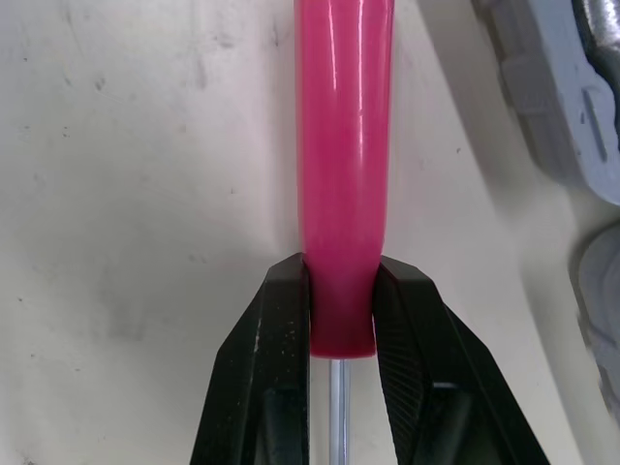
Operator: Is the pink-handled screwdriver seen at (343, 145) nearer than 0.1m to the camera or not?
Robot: yes
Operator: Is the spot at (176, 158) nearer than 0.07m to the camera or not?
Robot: no
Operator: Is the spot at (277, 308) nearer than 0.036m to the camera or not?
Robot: no
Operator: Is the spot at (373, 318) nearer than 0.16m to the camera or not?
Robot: yes
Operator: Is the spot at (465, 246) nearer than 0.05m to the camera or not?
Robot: no
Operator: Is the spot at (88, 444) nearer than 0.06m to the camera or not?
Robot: no
